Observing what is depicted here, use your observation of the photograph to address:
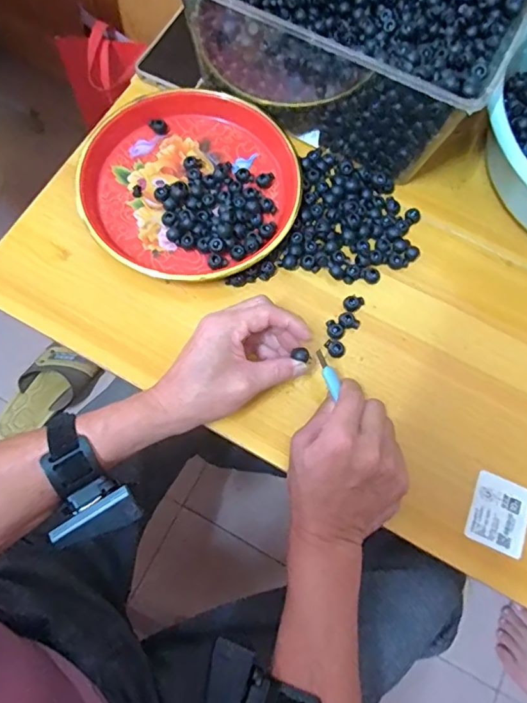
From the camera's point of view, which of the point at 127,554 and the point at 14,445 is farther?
the point at 127,554

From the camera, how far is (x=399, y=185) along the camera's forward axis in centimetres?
50.9

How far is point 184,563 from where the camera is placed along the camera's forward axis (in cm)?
83.5

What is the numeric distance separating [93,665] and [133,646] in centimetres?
4.7

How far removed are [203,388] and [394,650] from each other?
0.920ft

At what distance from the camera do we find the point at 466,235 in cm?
50.4

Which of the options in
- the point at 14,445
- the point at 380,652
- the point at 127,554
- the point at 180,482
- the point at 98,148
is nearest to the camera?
the point at 14,445

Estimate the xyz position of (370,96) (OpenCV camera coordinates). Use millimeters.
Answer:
(93, -223, 422)

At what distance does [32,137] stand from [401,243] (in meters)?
0.938

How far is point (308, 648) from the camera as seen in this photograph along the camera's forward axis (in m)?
0.355

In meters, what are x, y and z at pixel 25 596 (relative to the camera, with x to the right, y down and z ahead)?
(-0.212, 0.217, 0.444)

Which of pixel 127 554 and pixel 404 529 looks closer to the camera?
pixel 404 529

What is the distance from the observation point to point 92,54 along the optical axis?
74.9 cm

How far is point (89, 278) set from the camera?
0.470m

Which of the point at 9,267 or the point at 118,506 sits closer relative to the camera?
the point at 118,506

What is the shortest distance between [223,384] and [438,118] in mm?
284

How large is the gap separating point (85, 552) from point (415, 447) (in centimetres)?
34.5

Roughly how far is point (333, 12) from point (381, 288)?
28.8 centimetres

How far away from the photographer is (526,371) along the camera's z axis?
469mm

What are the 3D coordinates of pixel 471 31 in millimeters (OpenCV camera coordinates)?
(193, -299, 449)

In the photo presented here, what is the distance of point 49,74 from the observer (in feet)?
3.203

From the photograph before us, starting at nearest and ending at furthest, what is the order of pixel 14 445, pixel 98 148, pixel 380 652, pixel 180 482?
pixel 14 445
pixel 380 652
pixel 98 148
pixel 180 482

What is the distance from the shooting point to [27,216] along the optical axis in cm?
47.1
